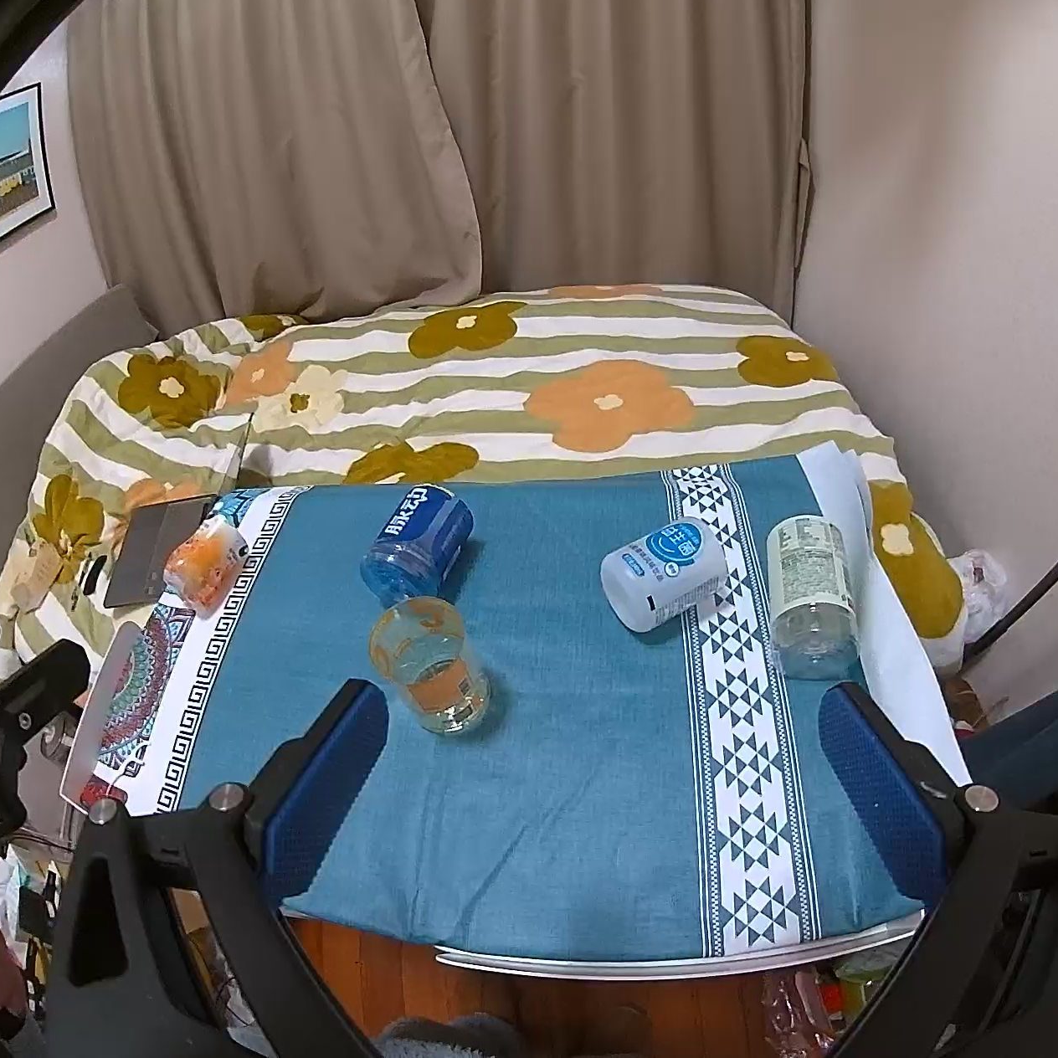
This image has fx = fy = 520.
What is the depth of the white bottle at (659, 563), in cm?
35.7
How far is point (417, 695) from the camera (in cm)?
27.9
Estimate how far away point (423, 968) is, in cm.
22.2
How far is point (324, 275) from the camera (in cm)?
123.5
